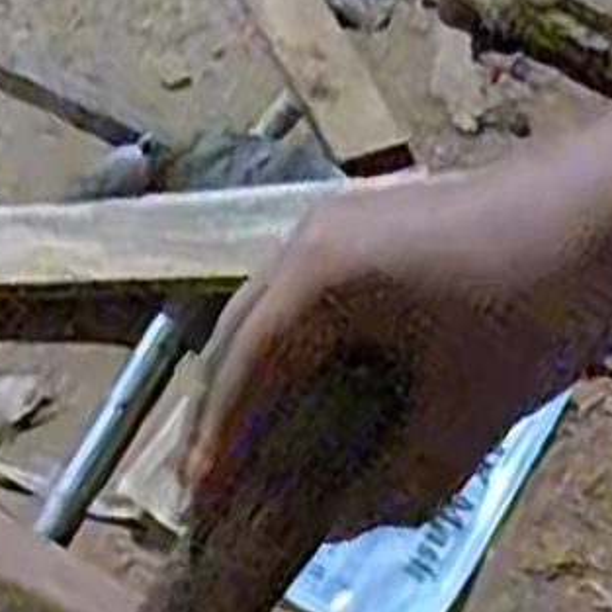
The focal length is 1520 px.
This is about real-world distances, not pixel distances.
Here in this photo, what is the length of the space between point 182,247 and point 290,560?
0.394m

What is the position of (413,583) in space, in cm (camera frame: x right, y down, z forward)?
(4.9, 12.7, 68.9)

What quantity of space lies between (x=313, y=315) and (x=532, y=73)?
1.850ft

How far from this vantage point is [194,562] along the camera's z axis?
0.377 meters

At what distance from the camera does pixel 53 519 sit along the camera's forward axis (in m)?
0.712

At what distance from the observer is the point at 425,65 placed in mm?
891

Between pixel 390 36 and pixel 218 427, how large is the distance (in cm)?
56.8

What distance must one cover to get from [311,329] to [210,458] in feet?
0.142

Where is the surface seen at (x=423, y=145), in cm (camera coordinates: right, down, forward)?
(6.5, -8.9, 86.0)

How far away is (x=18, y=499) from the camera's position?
715mm

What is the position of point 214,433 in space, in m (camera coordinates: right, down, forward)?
(-0.022, 0.031, 0.366)

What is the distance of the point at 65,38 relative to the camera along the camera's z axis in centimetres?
88.4

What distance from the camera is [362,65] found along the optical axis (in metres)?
0.874

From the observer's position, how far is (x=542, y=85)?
0.880 meters

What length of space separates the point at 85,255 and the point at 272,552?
41.2 centimetres

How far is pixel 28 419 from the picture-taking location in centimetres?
74.2

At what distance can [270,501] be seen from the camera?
0.373 meters

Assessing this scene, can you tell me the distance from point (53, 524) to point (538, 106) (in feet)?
1.206
